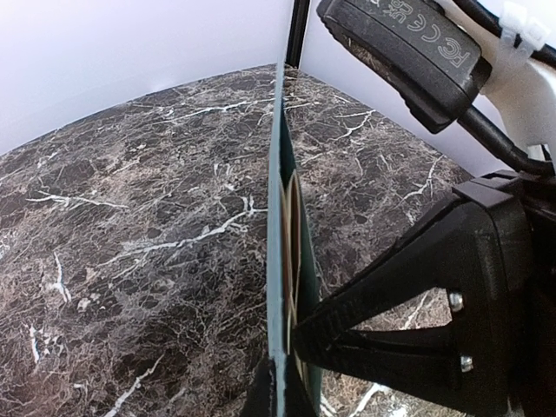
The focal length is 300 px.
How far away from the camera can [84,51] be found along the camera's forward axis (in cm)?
41.9

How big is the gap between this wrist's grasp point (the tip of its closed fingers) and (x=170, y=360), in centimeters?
17.8

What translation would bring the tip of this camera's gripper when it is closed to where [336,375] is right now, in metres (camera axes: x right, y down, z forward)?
(0.056, 0.092, 0.139)

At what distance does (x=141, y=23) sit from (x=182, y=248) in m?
0.46

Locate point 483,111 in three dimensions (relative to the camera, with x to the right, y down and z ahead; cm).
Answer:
(41.8, -19.3, 46.1)

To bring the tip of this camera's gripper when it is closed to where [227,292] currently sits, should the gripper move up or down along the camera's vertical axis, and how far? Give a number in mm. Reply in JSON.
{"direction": "down", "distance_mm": 25}

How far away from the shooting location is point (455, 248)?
0.200 ft

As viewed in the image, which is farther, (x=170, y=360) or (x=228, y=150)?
(x=228, y=150)

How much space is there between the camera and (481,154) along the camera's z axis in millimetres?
488

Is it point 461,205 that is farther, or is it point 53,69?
point 53,69

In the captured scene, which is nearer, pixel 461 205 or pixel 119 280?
pixel 461 205

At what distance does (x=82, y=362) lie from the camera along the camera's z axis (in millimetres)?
207

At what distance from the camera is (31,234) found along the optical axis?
0.29 meters

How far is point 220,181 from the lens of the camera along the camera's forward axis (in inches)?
15.08

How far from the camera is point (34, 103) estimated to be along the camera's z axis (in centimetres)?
40.4

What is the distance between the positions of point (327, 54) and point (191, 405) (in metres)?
0.79

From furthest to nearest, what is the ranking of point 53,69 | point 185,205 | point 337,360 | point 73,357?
point 53,69, point 185,205, point 73,357, point 337,360

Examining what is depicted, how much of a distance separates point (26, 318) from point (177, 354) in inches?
6.71

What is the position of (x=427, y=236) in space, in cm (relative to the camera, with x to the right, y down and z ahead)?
(4.3, 0.7, 7.4)

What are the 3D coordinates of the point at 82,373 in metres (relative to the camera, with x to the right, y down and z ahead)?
(-0.166, 0.145, 0.200)

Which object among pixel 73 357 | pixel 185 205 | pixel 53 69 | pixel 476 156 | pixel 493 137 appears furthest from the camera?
pixel 476 156

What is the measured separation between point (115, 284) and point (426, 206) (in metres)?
0.41

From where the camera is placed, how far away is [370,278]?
0.277 ft

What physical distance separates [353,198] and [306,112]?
0.23m

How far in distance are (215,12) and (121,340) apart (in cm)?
63.5

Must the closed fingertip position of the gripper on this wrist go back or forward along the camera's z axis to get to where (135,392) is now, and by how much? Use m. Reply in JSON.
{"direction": "forward", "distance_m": 0.108}

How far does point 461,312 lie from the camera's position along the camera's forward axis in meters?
0.06
